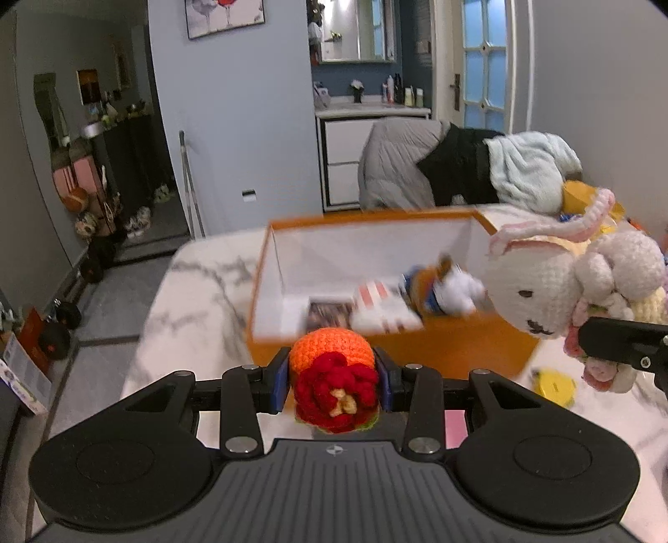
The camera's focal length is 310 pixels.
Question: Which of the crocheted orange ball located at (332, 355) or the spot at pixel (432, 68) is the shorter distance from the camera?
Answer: the crocheted orange ball located at (332, 355)

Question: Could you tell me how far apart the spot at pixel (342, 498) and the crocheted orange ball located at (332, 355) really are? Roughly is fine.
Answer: about 65 millimetres

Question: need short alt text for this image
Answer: Gripper holding an orange crocheted item

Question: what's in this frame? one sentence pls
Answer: A black gripper holds a small orange crocheted item with a red flower above a white marble-look table, with an open orange and white box of soft toys behind it and a room in the background.

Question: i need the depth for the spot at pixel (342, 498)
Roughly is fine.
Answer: about 46 millimetres

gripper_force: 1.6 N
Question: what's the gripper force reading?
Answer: 1.6 N

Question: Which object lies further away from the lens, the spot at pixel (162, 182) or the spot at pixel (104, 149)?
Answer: the spot at pixel (162, 182)

